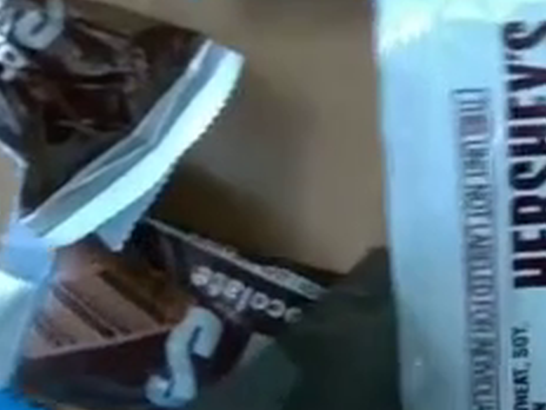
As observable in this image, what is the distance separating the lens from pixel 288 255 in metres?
0.108

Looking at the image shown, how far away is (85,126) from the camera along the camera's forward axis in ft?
0.302

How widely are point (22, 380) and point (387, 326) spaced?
0.052m

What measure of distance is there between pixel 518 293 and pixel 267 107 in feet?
0.130

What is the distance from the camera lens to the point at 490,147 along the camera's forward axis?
0.260 feet

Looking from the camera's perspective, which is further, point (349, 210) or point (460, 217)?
point (349, 210)

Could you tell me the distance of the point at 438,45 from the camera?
78mm

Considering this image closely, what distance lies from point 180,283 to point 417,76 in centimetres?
4.4

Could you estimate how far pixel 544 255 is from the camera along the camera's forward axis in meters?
0.081

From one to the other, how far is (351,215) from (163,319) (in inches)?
1.08

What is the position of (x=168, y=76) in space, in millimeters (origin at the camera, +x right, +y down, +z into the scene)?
(-12, -15, 92)

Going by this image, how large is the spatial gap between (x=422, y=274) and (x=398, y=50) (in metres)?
0.025

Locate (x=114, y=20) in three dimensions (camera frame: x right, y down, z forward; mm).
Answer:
(-18, -22, 94)

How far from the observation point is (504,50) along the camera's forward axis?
77mm

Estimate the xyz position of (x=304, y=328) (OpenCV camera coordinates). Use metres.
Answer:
(0.004, 0.013, 0.080)

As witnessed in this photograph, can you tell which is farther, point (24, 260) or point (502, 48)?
point (24, 260)

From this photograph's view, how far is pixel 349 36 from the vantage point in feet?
0.306

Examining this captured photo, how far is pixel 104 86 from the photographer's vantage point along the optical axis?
91 mm

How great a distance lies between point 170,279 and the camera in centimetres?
10.4
